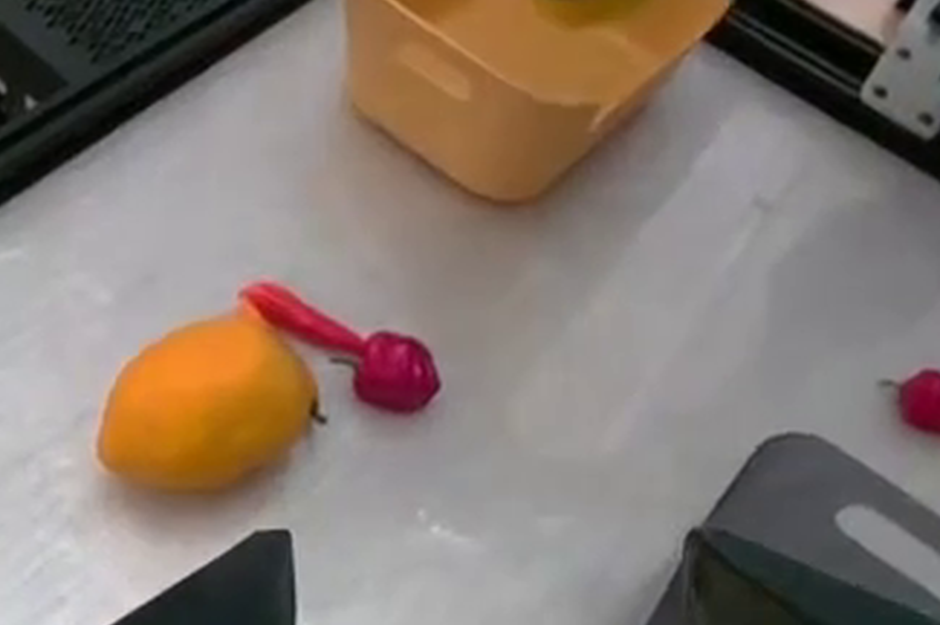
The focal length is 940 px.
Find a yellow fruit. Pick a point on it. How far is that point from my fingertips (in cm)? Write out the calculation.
Where the fingertips would meet: pixel (487, 588), depth ~ 11.0 cm
Yellow fruit: pixel (209, 403), depth ~ 31.9 cm
Ahead = object depth - fingertip depth = 31.9 - 11.0 = 20.9 cm
Right of the fingertips ~ -7.5 cm
Down from the fingertips ~ -2.6 cm
Distance = sqrt(ahead**2 + right**2 + down**2) = sqrt(20.9**2 + (-7.5)**2 + (-2.6)**2) = 22.4 cm
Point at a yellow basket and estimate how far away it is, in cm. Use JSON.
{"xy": [493, 85], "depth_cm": 40.4}
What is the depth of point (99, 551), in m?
0.334
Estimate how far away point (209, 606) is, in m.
0.085
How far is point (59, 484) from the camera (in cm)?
34.4
